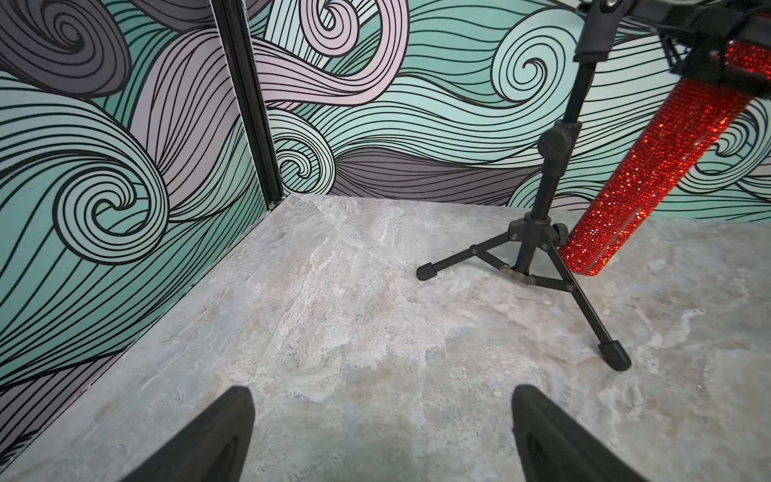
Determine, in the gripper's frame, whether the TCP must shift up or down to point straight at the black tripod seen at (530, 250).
Down
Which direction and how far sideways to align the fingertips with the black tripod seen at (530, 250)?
Right by 150 mm
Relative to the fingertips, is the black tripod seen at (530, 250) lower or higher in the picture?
Higher
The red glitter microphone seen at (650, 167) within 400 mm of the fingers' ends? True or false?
True
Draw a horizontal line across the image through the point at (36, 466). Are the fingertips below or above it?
Above
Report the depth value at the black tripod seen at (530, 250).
270 mm
